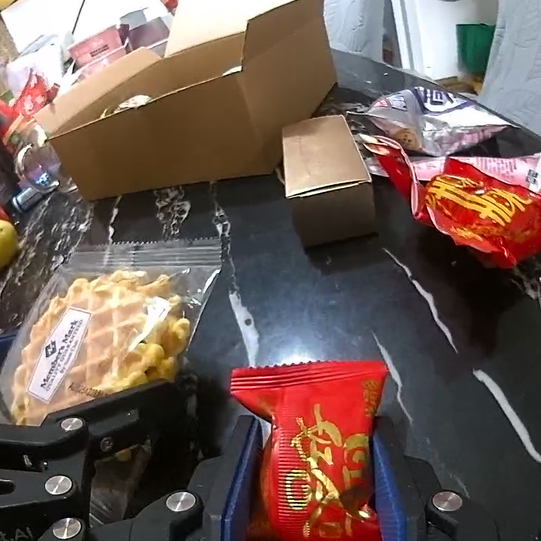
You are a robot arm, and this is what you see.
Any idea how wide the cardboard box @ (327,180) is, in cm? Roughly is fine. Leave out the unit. 4
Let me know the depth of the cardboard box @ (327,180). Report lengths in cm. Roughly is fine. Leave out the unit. 19
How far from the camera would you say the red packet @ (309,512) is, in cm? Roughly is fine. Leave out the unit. 9
